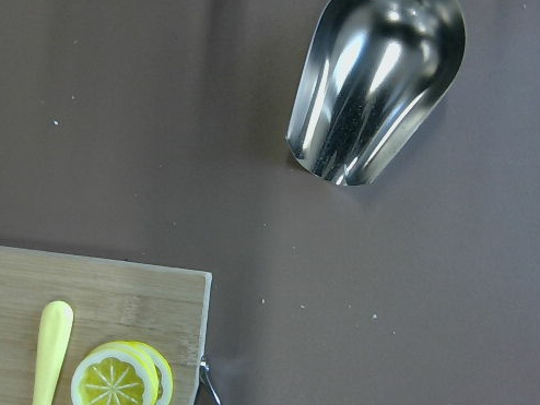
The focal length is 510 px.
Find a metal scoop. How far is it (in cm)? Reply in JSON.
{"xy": [384, 60], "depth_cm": 34.6}
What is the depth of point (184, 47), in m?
0.382
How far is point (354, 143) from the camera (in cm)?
34.9
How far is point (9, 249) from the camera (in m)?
0.372
